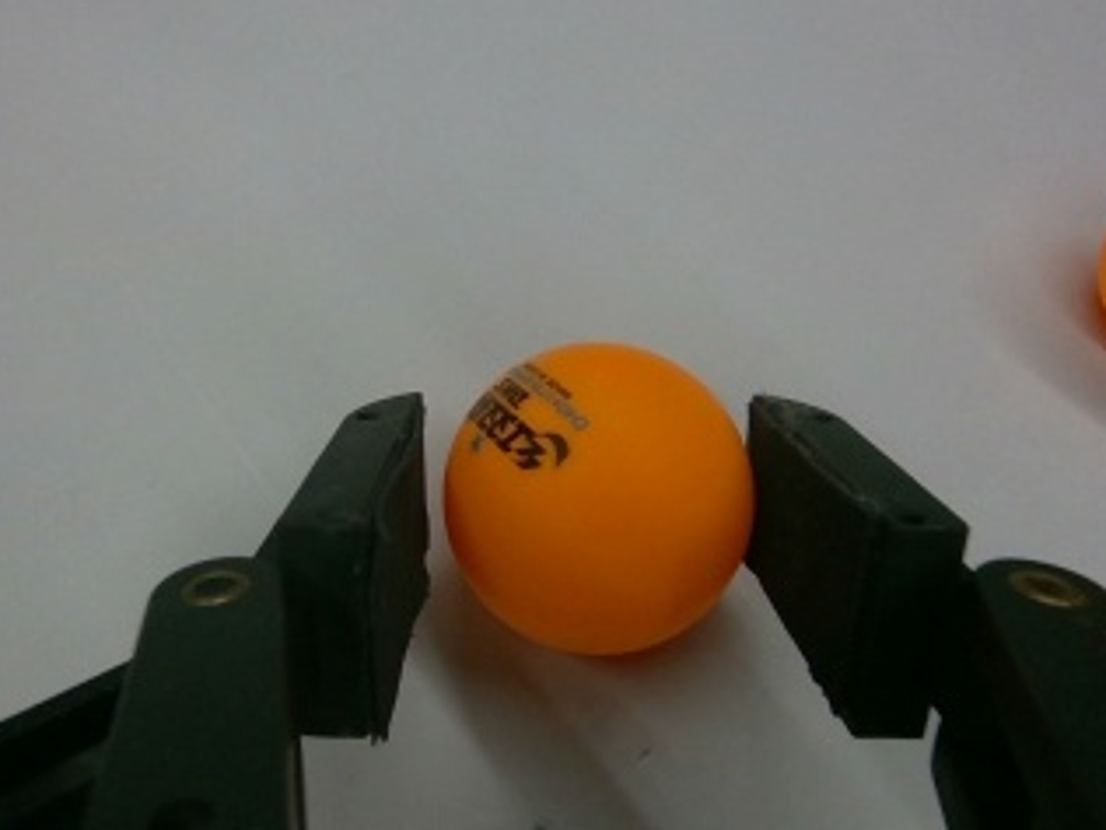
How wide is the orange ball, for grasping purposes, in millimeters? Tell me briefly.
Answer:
32 millimetres
